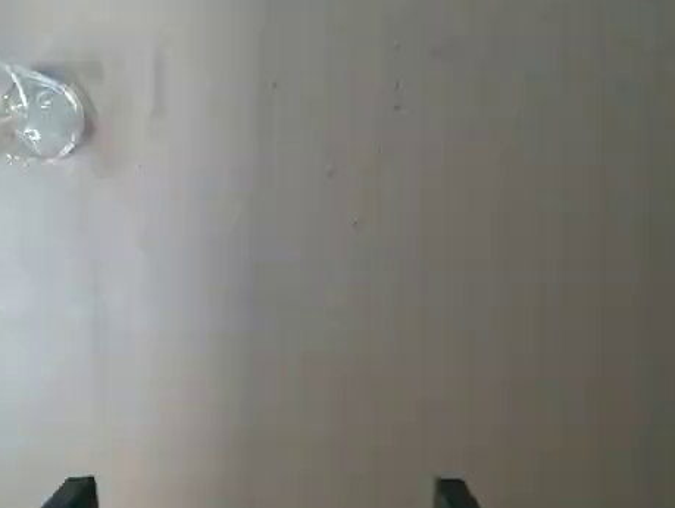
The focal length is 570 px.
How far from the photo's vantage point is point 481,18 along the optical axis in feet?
1.818

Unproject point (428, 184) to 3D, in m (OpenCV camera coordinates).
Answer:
(0.089, -0.068, 0.575)

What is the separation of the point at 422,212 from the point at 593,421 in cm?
29.4

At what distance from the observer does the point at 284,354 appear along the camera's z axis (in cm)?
59.7

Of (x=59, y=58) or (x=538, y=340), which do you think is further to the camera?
(x=538, y=340)

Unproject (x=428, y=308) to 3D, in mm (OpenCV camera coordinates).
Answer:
(93, 57, 594)

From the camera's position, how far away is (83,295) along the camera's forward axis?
1.906 ft

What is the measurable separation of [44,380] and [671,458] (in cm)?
68.7

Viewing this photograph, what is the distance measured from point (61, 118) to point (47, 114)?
0.014m

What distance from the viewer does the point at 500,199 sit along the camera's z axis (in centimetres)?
58.0

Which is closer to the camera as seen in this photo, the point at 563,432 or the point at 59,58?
the point at 59,58

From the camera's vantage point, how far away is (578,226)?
1.921 feet

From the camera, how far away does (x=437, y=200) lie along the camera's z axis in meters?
0.578

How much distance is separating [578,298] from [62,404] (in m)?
0.562

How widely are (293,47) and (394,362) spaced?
0.332 meters

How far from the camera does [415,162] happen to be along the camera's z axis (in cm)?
57.2

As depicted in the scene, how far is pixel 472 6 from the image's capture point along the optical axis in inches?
21.74

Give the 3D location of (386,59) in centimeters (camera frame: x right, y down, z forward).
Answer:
(4.5, -18.5, 55.7)

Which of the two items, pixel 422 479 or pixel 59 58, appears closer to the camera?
pixel 59 58

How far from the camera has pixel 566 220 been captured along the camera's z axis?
0.584 meters

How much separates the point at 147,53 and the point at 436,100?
0.282 meters
